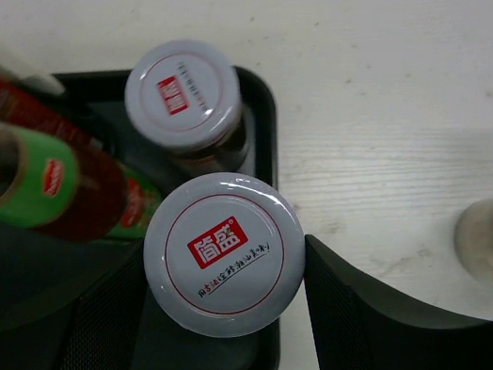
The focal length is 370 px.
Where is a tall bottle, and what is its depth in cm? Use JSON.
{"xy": [22, 177], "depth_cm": 13.2}
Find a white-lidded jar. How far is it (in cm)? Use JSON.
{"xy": [224, 241], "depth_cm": 13.9}
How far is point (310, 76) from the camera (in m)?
0.293
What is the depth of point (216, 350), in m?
0.265
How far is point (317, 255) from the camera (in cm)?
12.2
